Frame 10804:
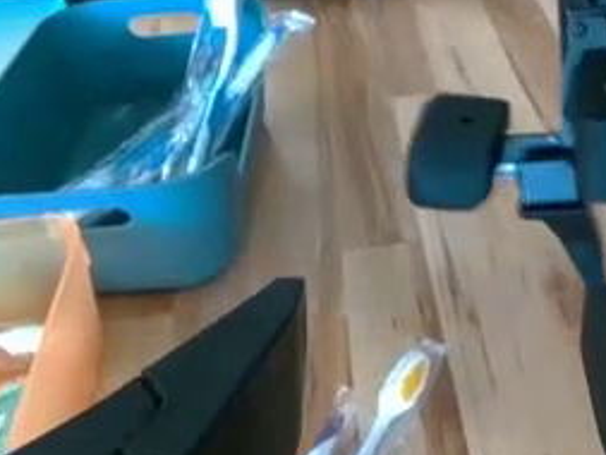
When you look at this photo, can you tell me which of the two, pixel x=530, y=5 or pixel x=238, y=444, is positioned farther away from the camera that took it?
pixel x=530, y=5

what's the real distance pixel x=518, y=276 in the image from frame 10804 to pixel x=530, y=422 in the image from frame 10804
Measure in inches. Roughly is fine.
3 inches

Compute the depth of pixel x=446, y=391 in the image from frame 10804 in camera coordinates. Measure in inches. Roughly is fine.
13 inches

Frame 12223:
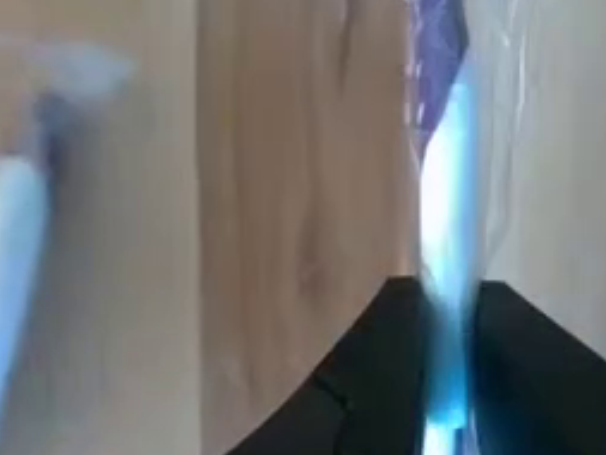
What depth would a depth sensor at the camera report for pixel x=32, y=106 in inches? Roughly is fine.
5 inches

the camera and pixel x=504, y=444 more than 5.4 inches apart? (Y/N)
N

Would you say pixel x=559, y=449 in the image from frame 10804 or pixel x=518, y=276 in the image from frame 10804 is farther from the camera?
pixel x=518, y=276 in the image from frame 10804

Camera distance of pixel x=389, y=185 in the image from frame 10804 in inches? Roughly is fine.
18 inches

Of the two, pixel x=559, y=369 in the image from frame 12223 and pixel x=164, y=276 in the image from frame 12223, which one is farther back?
pixel x=164, y=276 in the image from frame 12223

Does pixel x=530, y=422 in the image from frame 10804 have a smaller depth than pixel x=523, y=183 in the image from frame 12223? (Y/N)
N

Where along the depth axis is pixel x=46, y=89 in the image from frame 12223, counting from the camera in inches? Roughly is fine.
5 inches

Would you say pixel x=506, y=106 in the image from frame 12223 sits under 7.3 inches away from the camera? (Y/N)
Y

